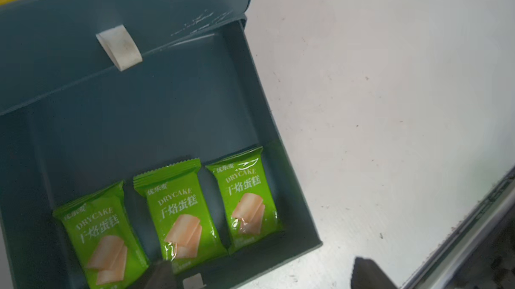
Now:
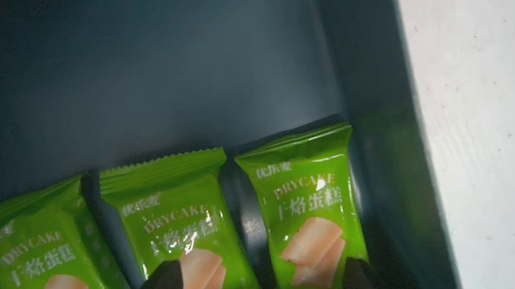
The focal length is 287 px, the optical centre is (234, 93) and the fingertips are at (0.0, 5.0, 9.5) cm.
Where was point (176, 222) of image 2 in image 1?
[175, 198]
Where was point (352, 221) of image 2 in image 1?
[266, 194]
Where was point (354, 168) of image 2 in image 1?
[267, 169]
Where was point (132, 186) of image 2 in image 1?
[152, 181]
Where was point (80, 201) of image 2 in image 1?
[122, 193]
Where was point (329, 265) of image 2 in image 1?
[258, 220]
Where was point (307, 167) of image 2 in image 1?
[242, 166]
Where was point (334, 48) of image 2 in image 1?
[250, 111]
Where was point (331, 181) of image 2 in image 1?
[254, 172]
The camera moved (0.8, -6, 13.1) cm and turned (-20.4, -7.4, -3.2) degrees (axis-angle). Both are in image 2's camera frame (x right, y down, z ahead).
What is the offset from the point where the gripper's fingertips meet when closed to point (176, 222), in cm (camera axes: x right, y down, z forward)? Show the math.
Match in image 1: (175, 198)
Lens distortion: small
Corrected for the turn = (175, 198) rotated by (20.4, 7.4, 3.2) degrees = (213, 88)
Parallax in y = 88 - 222 = -134 px
Pixels from centre = 88 - 93 = -5 px
Depth = (focal length · move down - pixels from centre · move ahead) / parallax = (287 · (-6) - (-5) · 13.1) / (-134) = (-1722 - (-65.5)) / (-134) = -1656.5 / (-134) = 12.4 cm
Right of the camera ≈ -2.5 cm
Down from the camera ≈ 5.2 cm
Offset = (right, down, depth) - fingertips = (-2.5, 5.2, 12.4) - (0.0, 5.0, 9.5) = (-2.5, 0.2, 2.9) cm
If I closed now, would that point be between the fingertips? no
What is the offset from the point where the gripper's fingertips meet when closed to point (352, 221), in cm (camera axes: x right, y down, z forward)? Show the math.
Match in image 1: (266, 194)
Lens distortion: small
Corrected for the turn = (266, 194) rotated by (20.4, 7.4, 3.2) degrees = (299, 91)
Parallax in y = 91 - 221 = -130 px
Pixels from centre = 91 - 93 = -2 px
Depth = (focal length · move down - pixels from centre · move ahead) / parallax = (287 · (-6) - (-2) · 13.1) / (-130) = (-1722 - (-26.2)) / (-130) = -1695.8 / (-130) = 13.0 cm
Right of the camera ≈ 5.3 cm
Down from the camera ≈ 5.4 cm
Offset = (right, down, depth) - fingertips = (5.3, 5.4, 13.0) - (0.0, 5.0, 9.5) = (5.3, 0.4, 3.5) cm
If I closed now, would that point be between the fingertips? no
